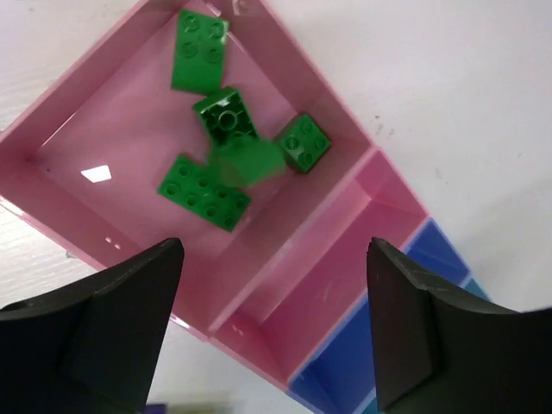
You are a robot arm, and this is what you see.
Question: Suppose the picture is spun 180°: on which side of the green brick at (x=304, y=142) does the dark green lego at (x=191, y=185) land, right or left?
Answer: right

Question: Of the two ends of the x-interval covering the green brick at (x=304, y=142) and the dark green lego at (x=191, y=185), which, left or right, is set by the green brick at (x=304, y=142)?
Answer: right

